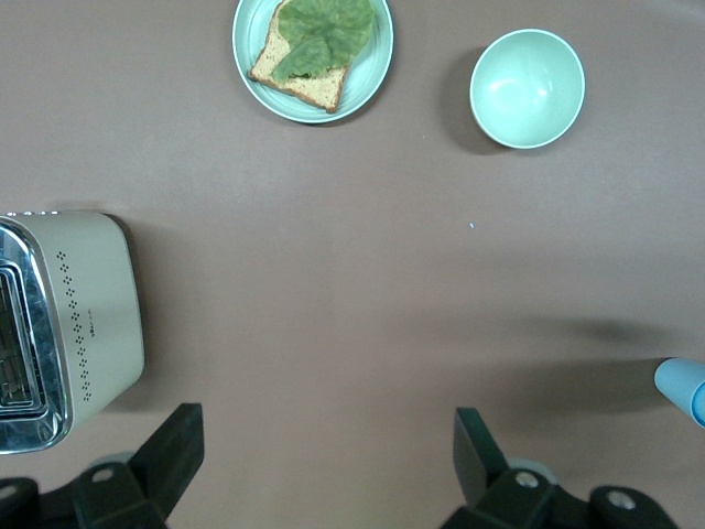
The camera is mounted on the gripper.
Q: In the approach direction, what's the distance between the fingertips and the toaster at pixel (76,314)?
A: 29.6 cm.
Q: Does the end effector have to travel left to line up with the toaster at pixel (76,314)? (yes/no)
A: Yes.
